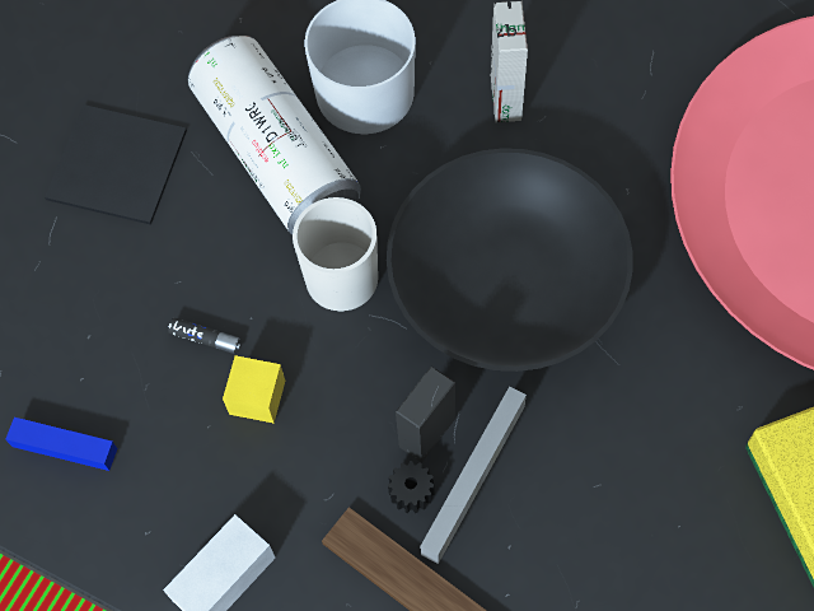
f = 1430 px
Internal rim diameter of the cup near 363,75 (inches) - 2.6 inches
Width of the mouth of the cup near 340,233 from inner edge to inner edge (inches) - 1.8 inches
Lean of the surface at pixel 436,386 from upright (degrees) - 90 deg
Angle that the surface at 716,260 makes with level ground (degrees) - 25 deg
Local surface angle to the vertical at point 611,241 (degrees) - 37 deg
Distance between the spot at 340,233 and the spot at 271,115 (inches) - 3.3 inches
